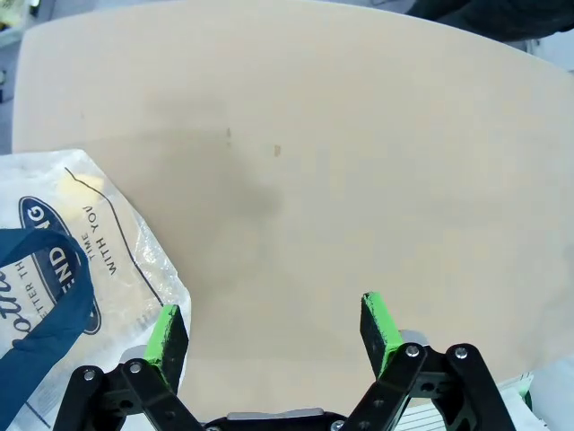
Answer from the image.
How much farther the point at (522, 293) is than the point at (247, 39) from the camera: 9.7 cm.
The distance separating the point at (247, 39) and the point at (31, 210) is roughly 29.4 cm.
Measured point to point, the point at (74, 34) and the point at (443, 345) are 68.7 cm apart.
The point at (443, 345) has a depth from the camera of 43.4 cm.
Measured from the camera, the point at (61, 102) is 32.9 cm away.
